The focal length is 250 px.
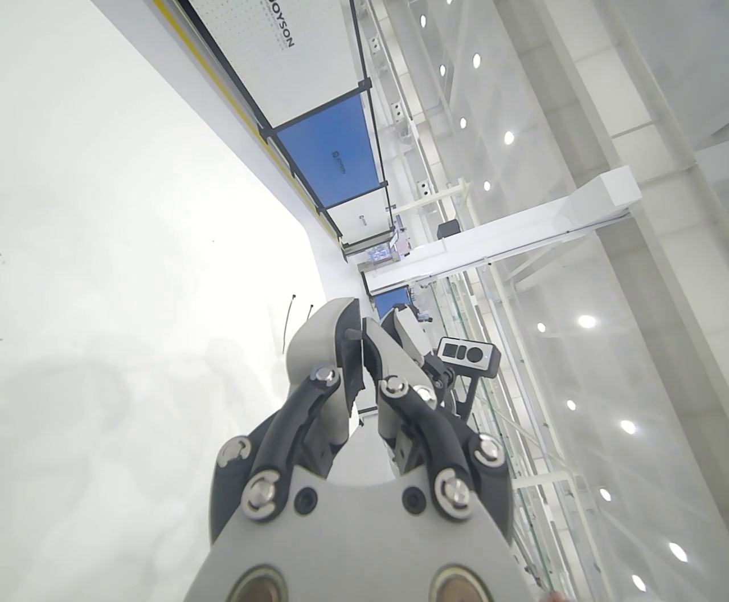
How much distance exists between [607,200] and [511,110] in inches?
67.73

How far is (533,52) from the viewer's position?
2.933 metres

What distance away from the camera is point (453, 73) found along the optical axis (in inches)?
150.72

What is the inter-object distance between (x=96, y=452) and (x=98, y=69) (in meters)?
0.315

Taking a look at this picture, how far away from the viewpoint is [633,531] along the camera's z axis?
10.119 feet

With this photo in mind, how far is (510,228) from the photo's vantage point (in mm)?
3024

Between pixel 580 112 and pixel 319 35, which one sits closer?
pixel 319 35

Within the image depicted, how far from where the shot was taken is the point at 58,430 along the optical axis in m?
0.144

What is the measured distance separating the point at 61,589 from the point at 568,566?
6351 mm

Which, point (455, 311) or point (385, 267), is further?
point (455, 311)

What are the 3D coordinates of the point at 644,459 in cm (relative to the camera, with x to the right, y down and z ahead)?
(321.5, 168.9, 283.0)

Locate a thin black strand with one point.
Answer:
(285, 330)

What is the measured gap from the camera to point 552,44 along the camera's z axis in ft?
9.107

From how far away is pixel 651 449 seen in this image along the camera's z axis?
2.745 m

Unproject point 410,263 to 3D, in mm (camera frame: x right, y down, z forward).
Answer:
(725, -598, 3431)

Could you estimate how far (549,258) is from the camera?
348.7 centimetres

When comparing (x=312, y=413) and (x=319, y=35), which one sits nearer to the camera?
(x=312, y=413)

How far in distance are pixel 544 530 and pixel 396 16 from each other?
8.568 metres
